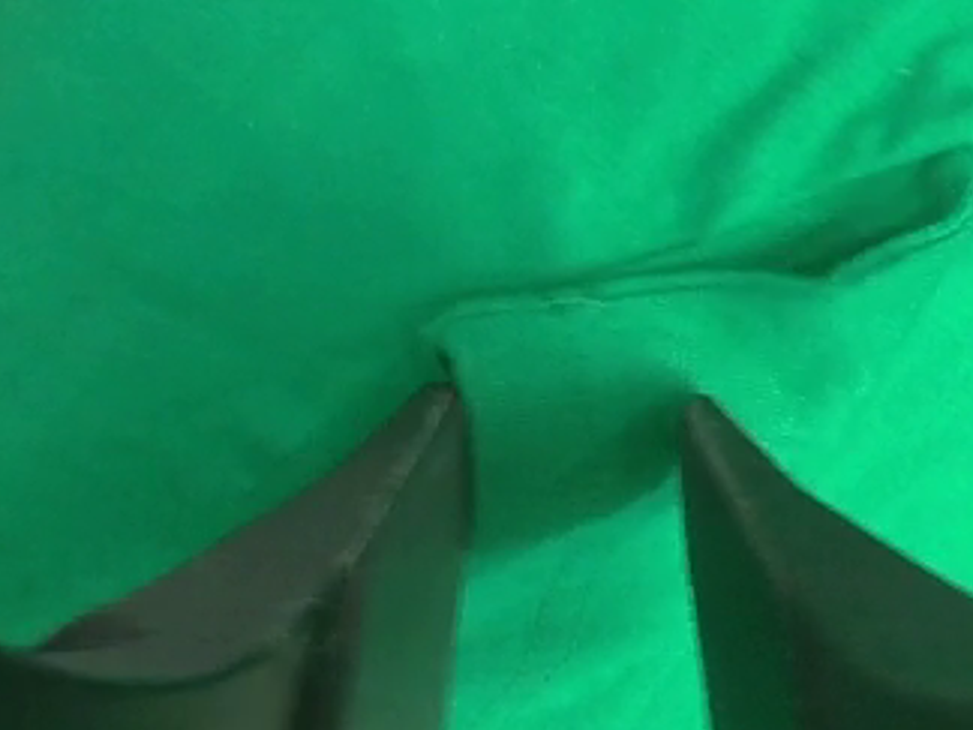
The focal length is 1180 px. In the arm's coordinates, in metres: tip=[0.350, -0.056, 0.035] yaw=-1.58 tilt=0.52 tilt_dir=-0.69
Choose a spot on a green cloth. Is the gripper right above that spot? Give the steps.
Green cloth: at (944, 4)
Where the gripper would land: (548, 385)
Gap right in the picture ≈ 0.060 m
Gap up in the picture ≈ 0.044 m
Picture right, in the arm's axes = (cos(yaw), sin(yaw)) = (cos(-1.58), sin(-1.58)) = (-0.009, -1.000)
Picture up, in the arm's axes = (-sin(yaw), cos(yaw)) = (1.000, -0.009)
Move = gap right × picture right + gap up × picture up = 0.060 × (-0.009, -1.000) + 0.044 × (1.000, -0.009) = (0.043, -0.060) m
Target = tip + move = (0.350, -0.056) + (0.043, -0.060) = (0.393, -0.116) m
Distance to move = √(0.043² + (-0.060)²) = 0.074 m
Lined up (within 0.02 m)? 0.074 ≥ 0.02, so no
